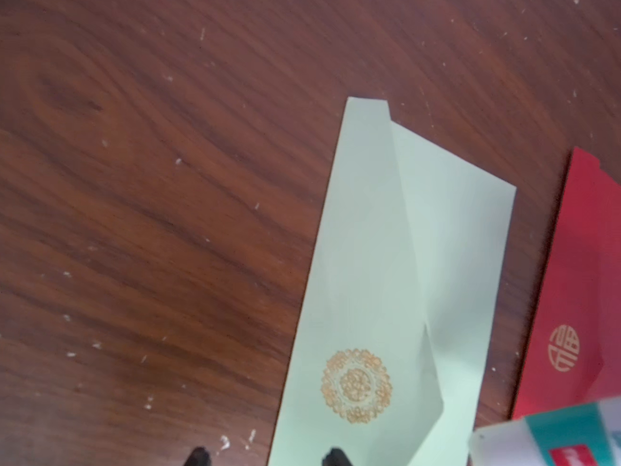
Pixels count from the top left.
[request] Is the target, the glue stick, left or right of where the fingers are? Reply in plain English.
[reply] To reach the glue stick, the hand has to go right.
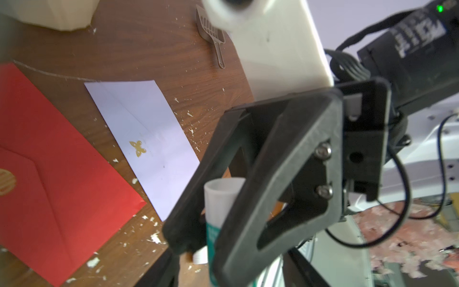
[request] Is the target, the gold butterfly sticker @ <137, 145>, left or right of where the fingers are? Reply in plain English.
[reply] To reach the gold butterfly sticker @ <137, 145>, the hand has to go left.
